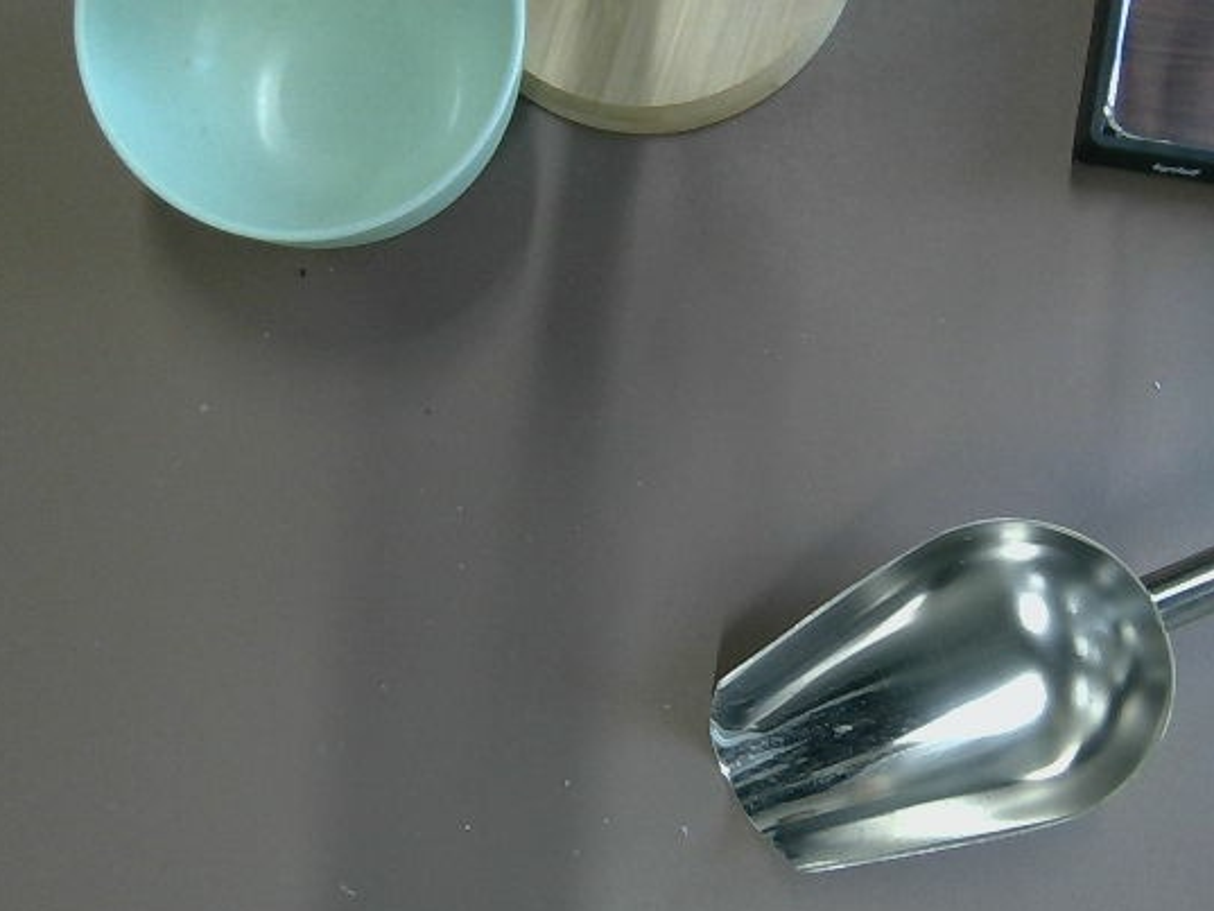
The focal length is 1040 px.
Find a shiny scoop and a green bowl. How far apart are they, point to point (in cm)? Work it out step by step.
Shiny scoop: at (948, 690), depth ≈ 34.1 cm
Green bowl: at (306, 102), depth ≈ 36.0 cm
Gap in the image plane ≈ 29.5 cm
Depth gap = 36.0 - 34.1 = 1.9 cm
Distance = √(gap in the image plane² + depth gap²) = √(29.5² + 1.9²) = 29.6 cm
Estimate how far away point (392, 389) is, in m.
0.364
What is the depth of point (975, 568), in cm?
33.3
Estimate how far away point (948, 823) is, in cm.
34.6
